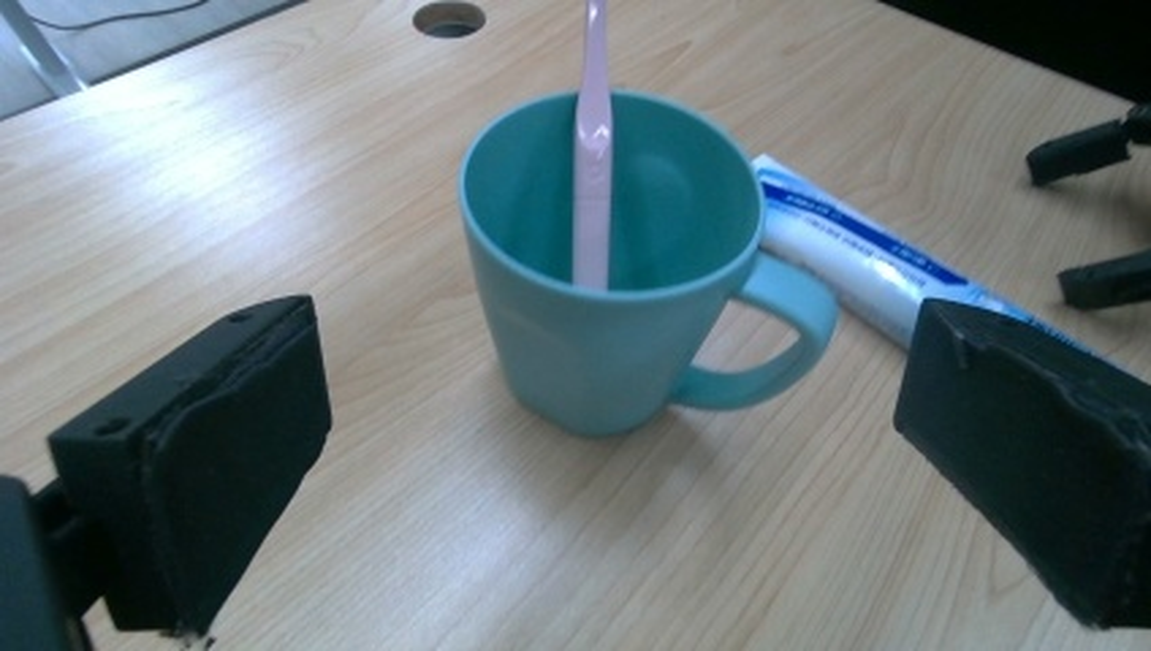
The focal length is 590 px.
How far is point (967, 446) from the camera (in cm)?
7.5
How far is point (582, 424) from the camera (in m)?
0.221
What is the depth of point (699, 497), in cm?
22.0
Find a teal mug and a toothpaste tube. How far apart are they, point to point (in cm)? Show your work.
Teal mug: pixel (598, 345), depth ≈ 16.4 cm
Toothpaste tube: pixel (880, 275), depth ≈ 25.3 cm
Offset across the image ≈ 12.8 cm
Depth offset = 25.3 − 16.4 = 8.9 cm
Straight-line distance = √(offset across the image² + depth offset²) = √(12.8² + 8.9²) = 15.6 cm
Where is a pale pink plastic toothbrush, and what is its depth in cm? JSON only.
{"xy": [593, 104], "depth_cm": 18.6}
